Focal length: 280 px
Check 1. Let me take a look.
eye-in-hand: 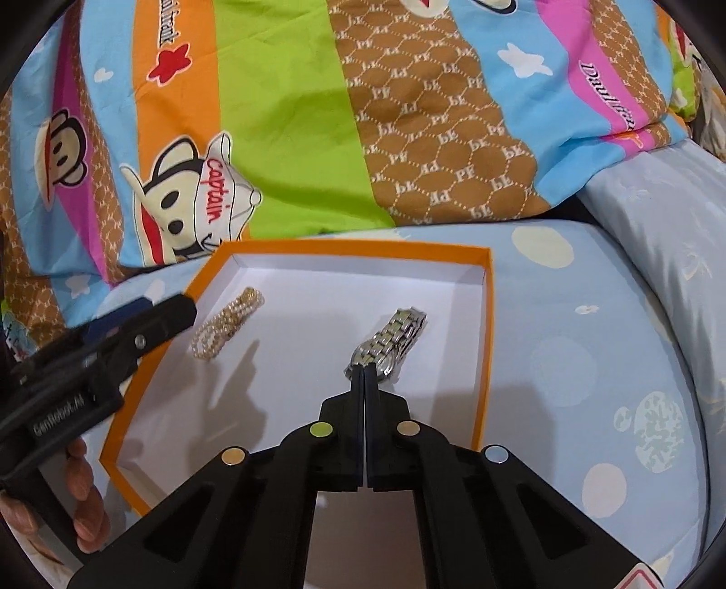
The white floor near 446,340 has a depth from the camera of 151 mm.
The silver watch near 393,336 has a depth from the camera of 147 mm.
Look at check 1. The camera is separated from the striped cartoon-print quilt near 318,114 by 229 mm.
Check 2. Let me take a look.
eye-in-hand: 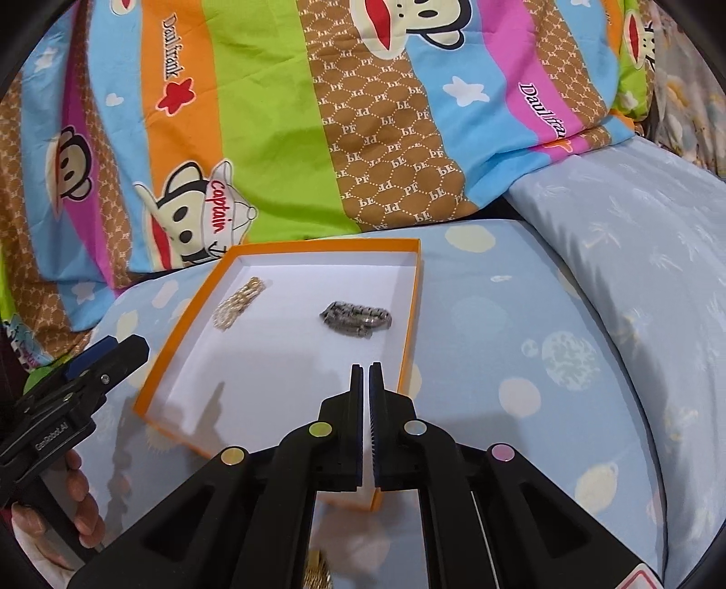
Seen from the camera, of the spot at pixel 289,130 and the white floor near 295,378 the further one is the spot at pixel 289,130.
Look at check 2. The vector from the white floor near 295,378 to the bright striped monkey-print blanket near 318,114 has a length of 318 mm.
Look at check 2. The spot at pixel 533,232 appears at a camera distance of 261 mm.
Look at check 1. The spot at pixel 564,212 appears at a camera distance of 200 mm.
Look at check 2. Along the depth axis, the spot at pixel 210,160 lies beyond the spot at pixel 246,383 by 116 mm.
